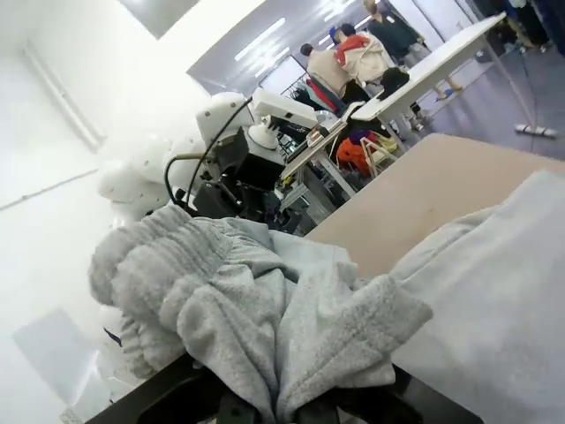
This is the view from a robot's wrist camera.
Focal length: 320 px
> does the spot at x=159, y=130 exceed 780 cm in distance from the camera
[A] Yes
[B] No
B
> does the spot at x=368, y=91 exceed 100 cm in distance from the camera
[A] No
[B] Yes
B
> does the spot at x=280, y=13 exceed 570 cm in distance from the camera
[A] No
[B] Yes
A
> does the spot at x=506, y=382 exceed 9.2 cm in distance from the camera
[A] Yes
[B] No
A
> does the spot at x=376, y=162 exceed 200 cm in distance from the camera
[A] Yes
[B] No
A
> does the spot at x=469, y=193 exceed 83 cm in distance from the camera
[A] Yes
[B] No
B
